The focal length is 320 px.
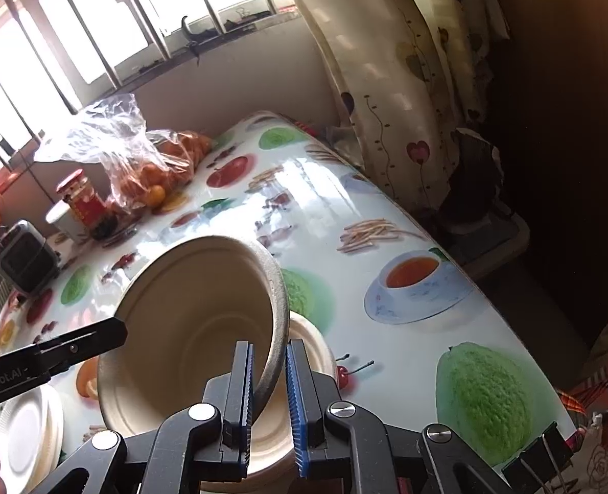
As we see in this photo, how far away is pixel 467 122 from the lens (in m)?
0.779

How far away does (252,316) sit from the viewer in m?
0.180

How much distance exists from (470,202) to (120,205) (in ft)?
2.356

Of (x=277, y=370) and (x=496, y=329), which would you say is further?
(x=496, y=329)

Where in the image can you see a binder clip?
(540, 468)

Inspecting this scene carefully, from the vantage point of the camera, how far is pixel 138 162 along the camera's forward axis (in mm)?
499

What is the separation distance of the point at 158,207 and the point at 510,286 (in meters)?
0.941

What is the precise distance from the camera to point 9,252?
1.292ft

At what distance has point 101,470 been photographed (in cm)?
4.5

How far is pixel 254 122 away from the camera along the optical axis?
62.6 cm

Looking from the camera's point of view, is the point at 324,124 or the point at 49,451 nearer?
the point at 49,451

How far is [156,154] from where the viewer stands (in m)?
0.505

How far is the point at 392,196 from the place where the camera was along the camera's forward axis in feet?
1.836

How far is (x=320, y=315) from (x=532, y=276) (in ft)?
2.919

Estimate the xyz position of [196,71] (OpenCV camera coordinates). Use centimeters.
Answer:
(-23.4, -41.5, 62.0)

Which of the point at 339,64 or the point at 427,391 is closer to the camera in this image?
the point at 427,391

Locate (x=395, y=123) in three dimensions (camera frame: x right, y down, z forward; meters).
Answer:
(0.161, -0.212, 0.498)

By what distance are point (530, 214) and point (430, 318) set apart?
70.5cm
